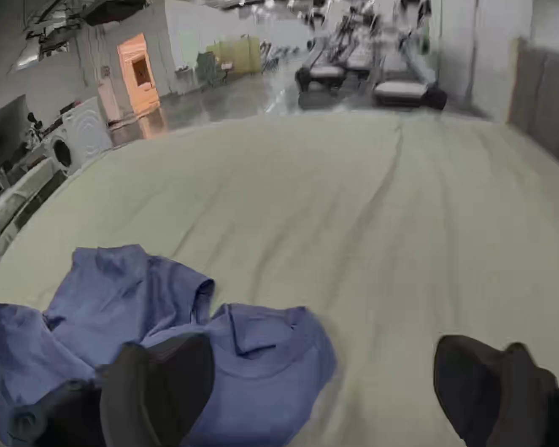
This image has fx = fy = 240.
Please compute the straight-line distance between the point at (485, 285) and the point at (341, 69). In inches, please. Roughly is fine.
roughly 138 in
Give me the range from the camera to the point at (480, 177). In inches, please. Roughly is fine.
roughly 12 in
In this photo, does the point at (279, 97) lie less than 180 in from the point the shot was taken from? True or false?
true
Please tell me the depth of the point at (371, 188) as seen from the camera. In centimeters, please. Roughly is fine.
roughly 33 cm
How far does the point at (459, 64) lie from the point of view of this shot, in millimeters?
roughly 2111 mm
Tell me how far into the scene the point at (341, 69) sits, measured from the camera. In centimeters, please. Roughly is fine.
roughly 283 cm
